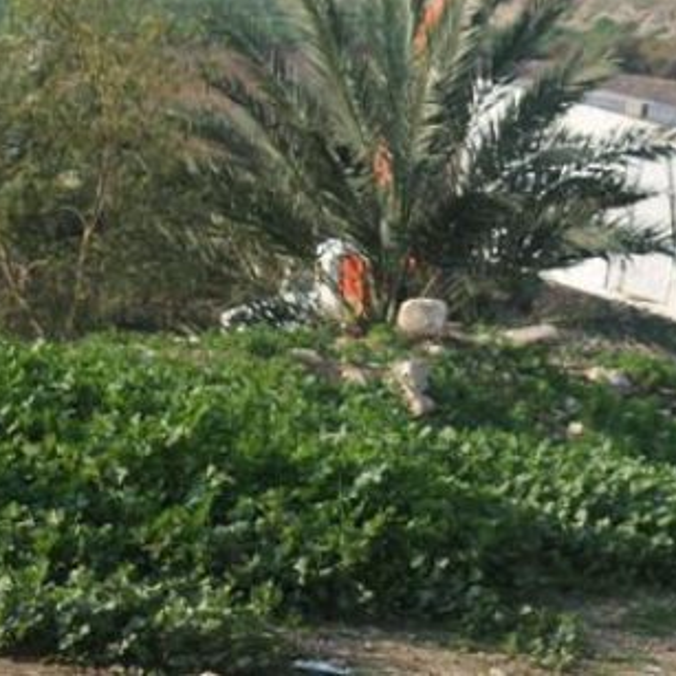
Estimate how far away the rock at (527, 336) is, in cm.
1956.2
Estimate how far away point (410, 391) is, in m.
14.80
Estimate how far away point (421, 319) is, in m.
17.38
